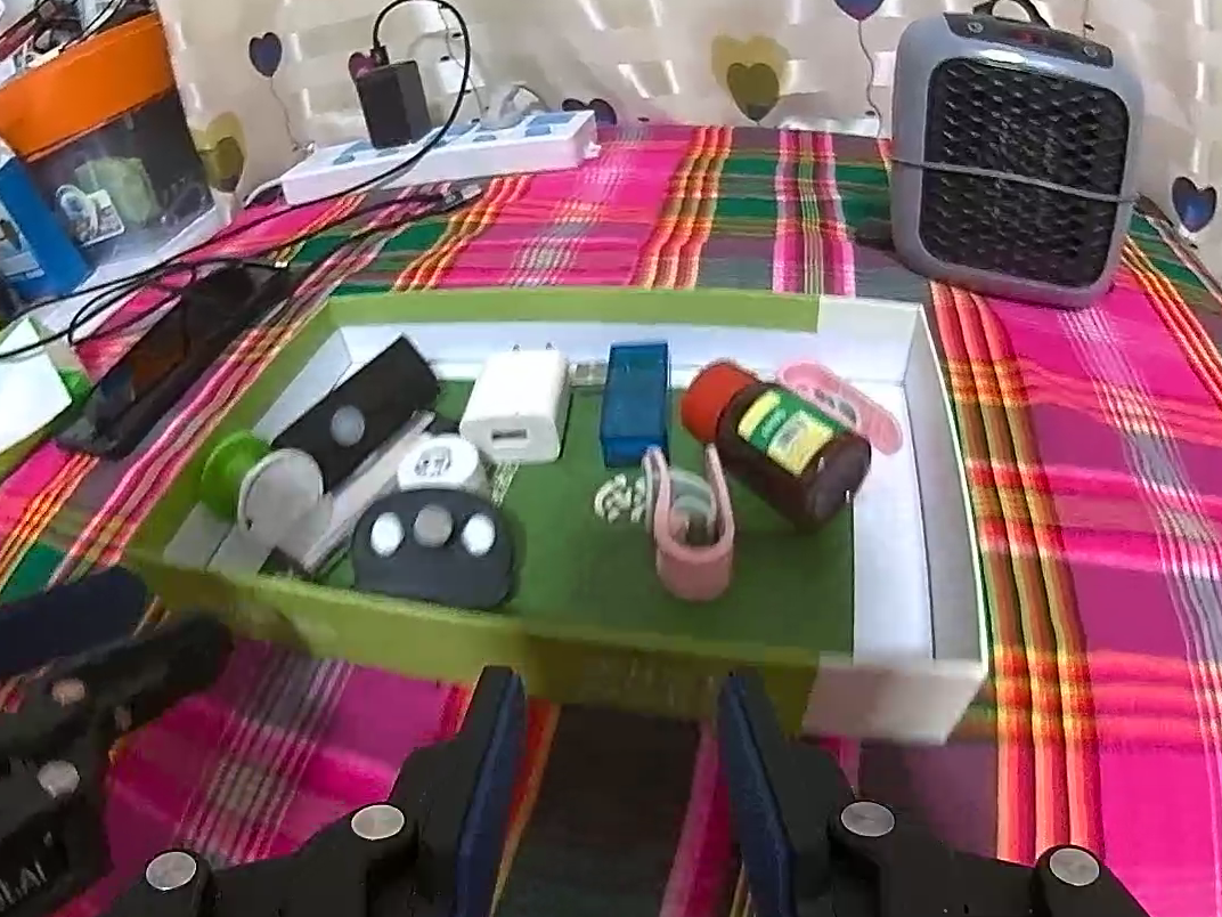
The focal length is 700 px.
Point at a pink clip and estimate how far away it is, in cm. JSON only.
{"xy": [698, 571], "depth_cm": 18.1}
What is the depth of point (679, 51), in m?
0.460
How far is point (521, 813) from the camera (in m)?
0.155
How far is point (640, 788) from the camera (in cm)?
15.7
